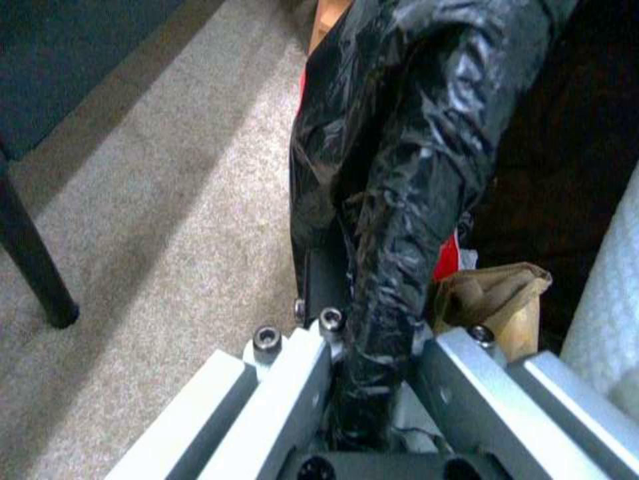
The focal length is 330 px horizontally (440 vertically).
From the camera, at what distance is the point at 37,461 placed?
303 mm

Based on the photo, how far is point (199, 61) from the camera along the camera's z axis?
0.635m

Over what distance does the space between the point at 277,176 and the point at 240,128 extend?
101mm

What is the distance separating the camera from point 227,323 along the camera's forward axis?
41.3 centimetres

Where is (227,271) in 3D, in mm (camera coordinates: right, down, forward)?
(-125, 34, 446)

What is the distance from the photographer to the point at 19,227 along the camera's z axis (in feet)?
0.895

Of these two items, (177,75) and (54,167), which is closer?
(54,167)

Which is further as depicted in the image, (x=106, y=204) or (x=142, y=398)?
(x=106, y=204)

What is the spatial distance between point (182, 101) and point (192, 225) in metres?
0.208

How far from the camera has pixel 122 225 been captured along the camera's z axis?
0.435 meters

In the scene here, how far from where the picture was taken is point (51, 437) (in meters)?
0.314

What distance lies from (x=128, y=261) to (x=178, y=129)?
0.202 metres

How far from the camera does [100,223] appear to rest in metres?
0.429

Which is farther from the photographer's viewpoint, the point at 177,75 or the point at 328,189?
the point at 177,75

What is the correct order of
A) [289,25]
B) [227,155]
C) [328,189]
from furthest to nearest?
[289,25], [227,155], [328,189]

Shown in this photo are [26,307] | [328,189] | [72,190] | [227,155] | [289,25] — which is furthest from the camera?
[289,25]

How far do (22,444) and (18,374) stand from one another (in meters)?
0.055

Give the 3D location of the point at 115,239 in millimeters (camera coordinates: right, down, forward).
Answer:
(-268, 0, 424)

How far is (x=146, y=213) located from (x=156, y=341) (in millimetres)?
147

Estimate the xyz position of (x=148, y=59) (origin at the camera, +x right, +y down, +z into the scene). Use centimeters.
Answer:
(-31.7, -25.0, 60.0)

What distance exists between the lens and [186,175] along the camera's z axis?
1.648ft

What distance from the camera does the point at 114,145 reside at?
49.1cm

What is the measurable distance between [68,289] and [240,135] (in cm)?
30.8
